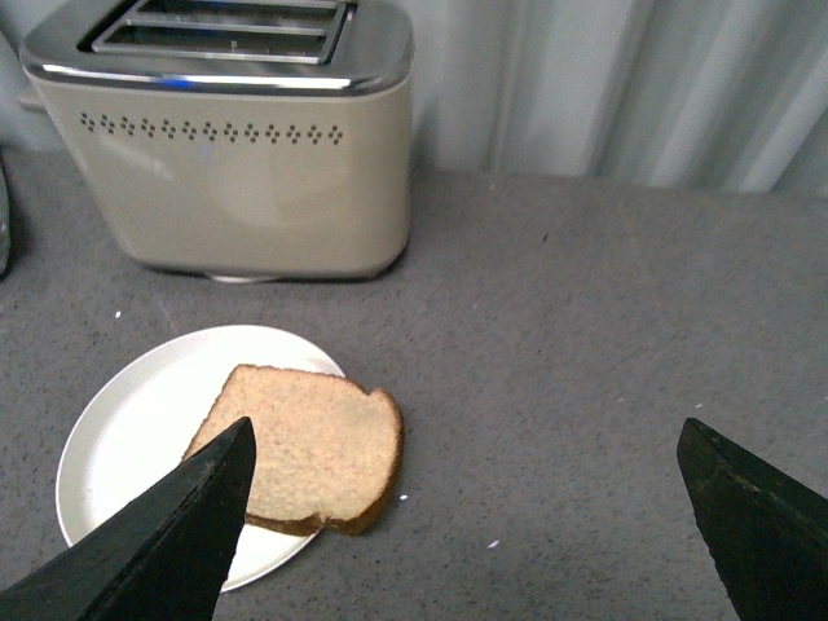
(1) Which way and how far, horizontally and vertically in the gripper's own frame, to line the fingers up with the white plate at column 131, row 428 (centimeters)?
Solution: Left 20.2 cm; down 17.1 cm.
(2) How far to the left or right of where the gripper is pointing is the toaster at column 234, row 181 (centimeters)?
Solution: Left 13.5 cm.
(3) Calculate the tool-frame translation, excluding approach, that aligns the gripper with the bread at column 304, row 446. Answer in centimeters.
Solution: Left 7.6 cm; down 15.9 cm.
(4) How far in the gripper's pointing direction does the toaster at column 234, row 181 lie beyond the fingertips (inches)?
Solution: 11.1 in.
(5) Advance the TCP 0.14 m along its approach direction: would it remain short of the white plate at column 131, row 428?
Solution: Yes.
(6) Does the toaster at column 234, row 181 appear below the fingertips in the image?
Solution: No.
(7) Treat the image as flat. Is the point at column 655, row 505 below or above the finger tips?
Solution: Below.
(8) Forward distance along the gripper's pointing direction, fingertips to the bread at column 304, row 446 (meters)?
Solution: 0.159 m.
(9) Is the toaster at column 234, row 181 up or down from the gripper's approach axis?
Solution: Down.
